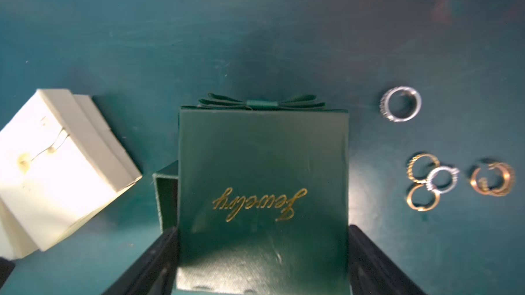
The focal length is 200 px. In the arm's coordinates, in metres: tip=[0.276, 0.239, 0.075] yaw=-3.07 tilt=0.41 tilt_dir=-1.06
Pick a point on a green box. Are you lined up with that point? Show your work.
Green box: pixel (261, 244)
Going straight down, the gripper lands at: (257, 244)
Offset right in the image ~ 0.003 m
Offset up in the image ~ 0.006 m
Image right, in the arm's axes = (cos(yaw), sin(yaw)) = (cos(-3.07), sin(-3.07)) = (-0.997, -0.072)
Image up, in the arm's axes = (-sin(yaw), cos(yaw)) = (0.072, -0.997)
Move = offset right * image right + offset up * image up = 0.003 * (-0.997, -0.072) + 0.006 * (0.072, -0.997) = (-0.003, -0.006) m
Target = tip + move = (0.276, 0.239) + (-0.003, -0.006) = (0.273, 0.233) m
Length of the move = sqrt((-0.003)**2 + (-0.006)**2) = 0.007 m
Lined up (within 0.02 m)? 0.007 < 0.02, so yes
